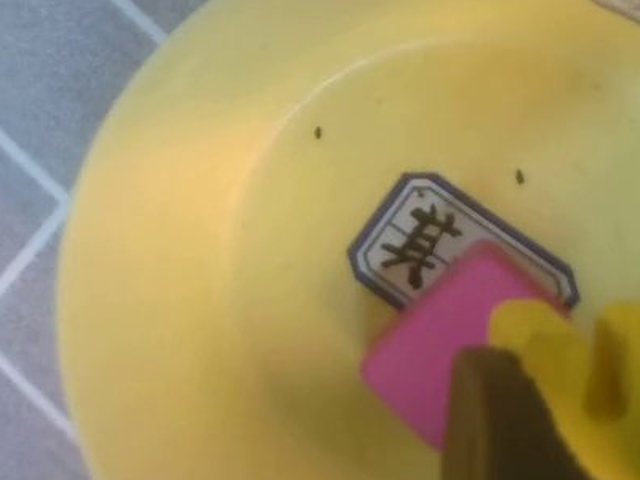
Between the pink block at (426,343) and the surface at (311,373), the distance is 2.9 centimeters.
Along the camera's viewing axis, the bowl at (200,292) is 18.2 centimeters out.
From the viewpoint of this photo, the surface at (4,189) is 19.8 centimeters away.
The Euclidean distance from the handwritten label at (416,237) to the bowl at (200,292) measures 4.2 centimeters.
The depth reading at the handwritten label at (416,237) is 18.1 centimeters.
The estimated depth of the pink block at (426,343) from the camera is 17.0 centimeters.
